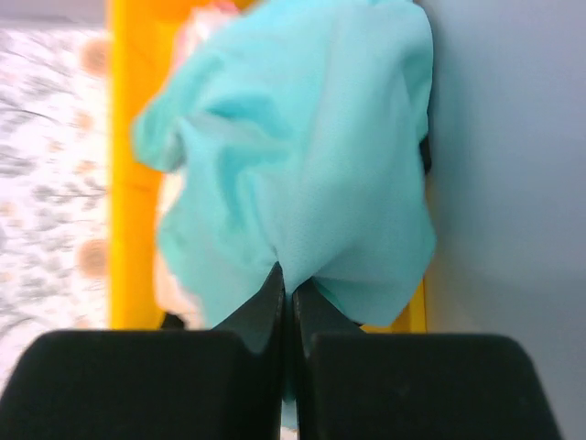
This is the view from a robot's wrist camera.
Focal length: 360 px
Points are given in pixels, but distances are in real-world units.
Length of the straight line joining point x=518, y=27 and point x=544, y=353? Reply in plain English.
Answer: Roughly 14.0 centimeters.
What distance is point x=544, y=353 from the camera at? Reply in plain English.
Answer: Depth: 14.8 centimeters.
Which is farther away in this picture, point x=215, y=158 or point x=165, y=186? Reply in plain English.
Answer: Point x=165, y=186 is the farther one.
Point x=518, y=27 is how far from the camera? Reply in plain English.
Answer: 15.5 centimeters or so.
